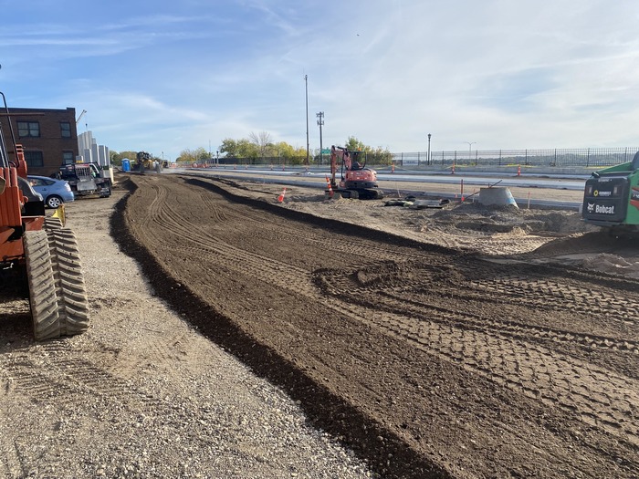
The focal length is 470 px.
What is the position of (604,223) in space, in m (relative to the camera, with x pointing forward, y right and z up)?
(9.52, 5.77, 0.33)

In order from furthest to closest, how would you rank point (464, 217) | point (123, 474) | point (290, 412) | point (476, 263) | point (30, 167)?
point (30, 167)
point (464, 217)
point (476, 263)
point (290, 412)
point (123, 474)

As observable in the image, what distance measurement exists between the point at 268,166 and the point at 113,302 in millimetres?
69841

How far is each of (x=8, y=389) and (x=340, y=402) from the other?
2.93m

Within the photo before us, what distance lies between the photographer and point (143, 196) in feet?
82.6

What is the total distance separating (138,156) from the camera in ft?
208

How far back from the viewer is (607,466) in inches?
120

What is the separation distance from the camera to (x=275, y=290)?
7.37 meters

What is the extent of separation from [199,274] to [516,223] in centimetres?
949

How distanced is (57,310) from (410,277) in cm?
519

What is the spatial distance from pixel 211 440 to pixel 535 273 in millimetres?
6478

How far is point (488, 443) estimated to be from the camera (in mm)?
3291

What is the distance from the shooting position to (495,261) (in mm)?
9047

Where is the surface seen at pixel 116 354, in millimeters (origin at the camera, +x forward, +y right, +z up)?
(4902, -2116, -1198)

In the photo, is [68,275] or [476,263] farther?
[476,263]

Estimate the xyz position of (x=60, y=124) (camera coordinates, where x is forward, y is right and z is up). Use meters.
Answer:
(45.62, -25.09, 11.15)

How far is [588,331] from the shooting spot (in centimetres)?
538

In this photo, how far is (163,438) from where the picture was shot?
3.39 m

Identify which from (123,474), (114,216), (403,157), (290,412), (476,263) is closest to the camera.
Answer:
(123,474)

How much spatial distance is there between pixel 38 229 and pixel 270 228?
8.44 m

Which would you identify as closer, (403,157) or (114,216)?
(114,216)

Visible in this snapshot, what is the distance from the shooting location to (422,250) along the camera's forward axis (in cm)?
1038

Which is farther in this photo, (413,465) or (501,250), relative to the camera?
(501,250)
